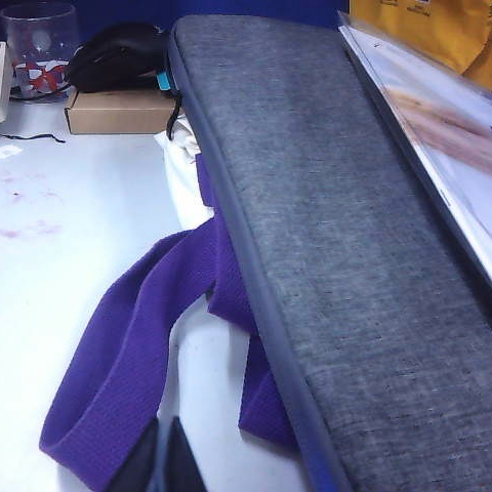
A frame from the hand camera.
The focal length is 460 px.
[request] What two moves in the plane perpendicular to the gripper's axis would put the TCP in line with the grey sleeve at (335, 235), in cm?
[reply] You'd move 7 cm to the right and 3 cm down.
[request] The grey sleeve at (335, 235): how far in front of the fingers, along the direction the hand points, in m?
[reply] Looks like 0.13 m.
